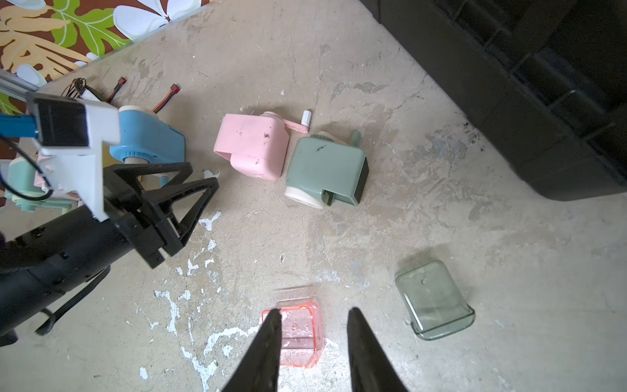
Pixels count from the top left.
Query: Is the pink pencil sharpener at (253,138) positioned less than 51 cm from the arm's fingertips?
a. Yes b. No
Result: a
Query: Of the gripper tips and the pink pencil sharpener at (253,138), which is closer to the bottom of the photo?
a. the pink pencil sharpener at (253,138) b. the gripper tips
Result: b
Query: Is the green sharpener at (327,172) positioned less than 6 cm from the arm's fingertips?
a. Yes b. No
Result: b
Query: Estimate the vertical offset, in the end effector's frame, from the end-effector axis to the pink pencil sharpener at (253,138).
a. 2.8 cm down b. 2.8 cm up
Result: b
